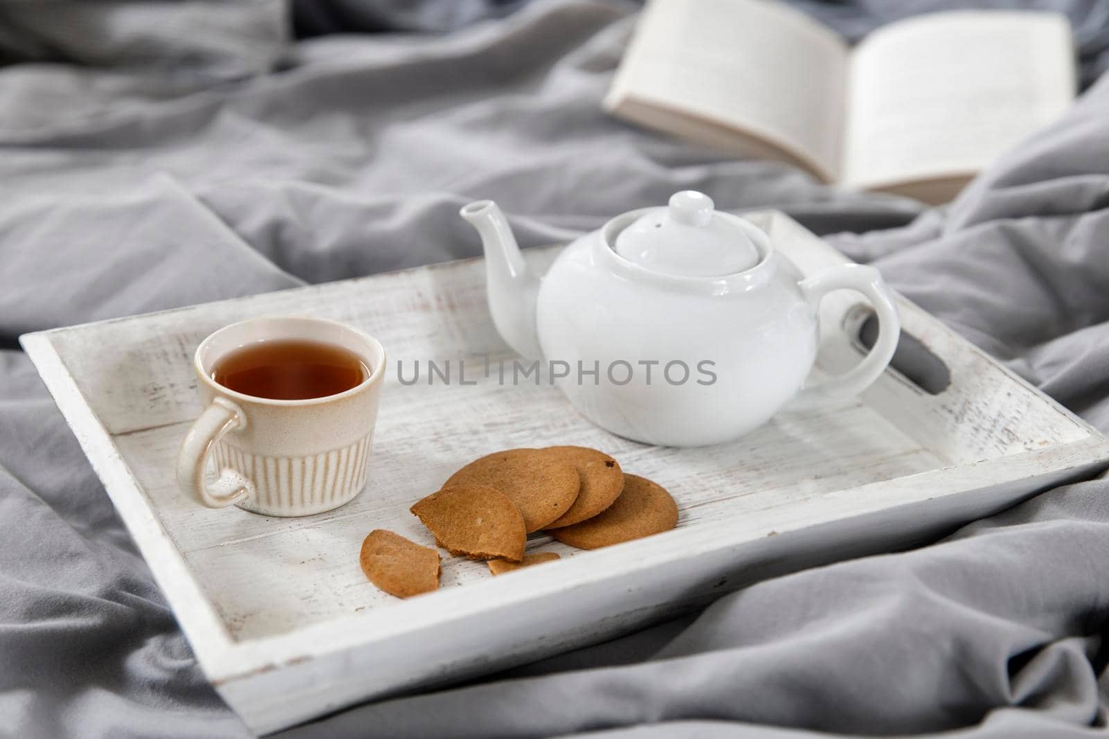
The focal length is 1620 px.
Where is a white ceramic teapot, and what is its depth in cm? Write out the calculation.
Location: (674, 321)
Edge pixels: (488, 290), (891, 354)
Span in pixels = √((891 - 488)² + (354 - 290)²) = 408 px
True span ≈ 18.6 cm
Distance = focal length × true span / span in pixels = 1620 × 18.6 / 408 = 73.9 cm
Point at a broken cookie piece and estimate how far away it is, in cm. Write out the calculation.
Location: (474, 522)
Edge pixels: (416, 503), (526, 539)
Span in pixels = √((526 - 416)² + (539 - 503)²) = 116 px
True span ≈ 5.0 cm
Distance = focal length × true span / span in pixels = 1620 × 5.0 / 116 = 69.8 cm
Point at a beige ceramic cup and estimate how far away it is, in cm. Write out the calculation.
Location: (282, 430)
Edge pixels: (188, 494), (384, 350)
Span in pixels = √((384 - 188)² + (494 - 350)²) = 243 px
True span ≈ 10.4 cm
Distance = focal length × true span / span in pixels = 1620 × 10.4 / 243 = 69.3 cm
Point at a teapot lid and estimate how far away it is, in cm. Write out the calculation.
Location: (687, 239)
Edge pixels: (619, 234), (757, 249)
Span in pixels = √((757 - 619)² + (249 - 234)²) = 139 px
True span ≈ 6.3 cm
Distance = focal length × true span / span in pixels = 1620 × 6.3 / 139 = 73.4 cm
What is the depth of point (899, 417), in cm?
81.1
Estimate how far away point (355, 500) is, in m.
0.73
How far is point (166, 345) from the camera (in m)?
0.78
